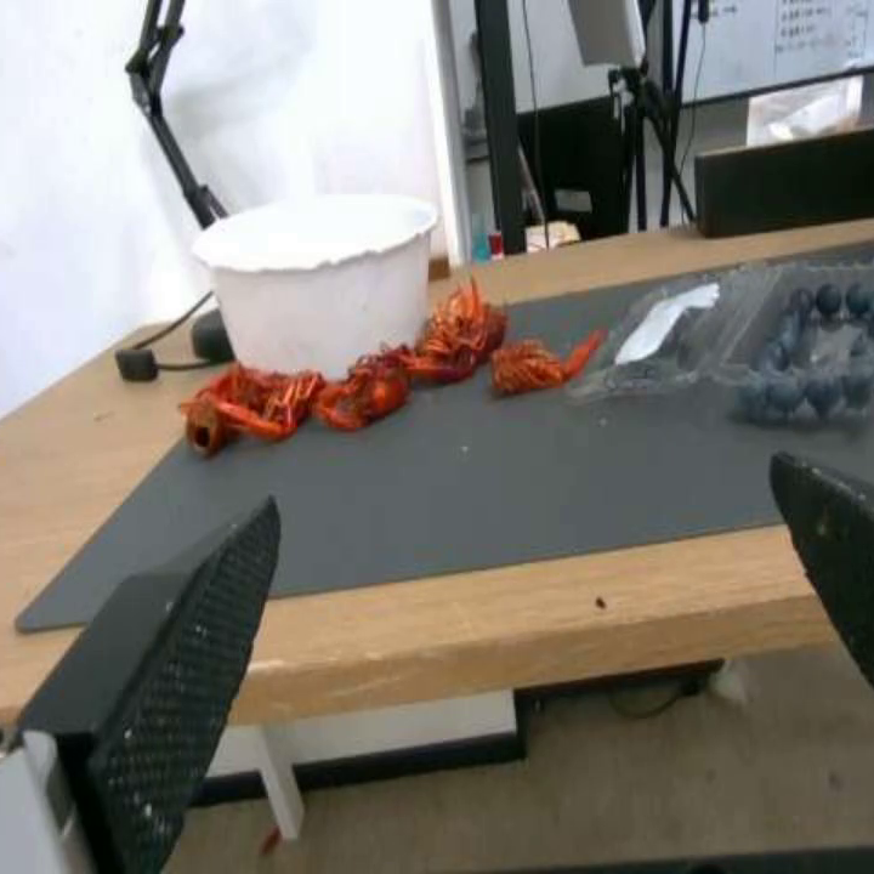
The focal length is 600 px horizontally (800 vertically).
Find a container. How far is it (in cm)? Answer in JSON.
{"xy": [321, 277], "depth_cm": 47.5}
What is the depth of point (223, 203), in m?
0.838
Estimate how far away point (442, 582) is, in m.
0.291
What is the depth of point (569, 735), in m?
1.197
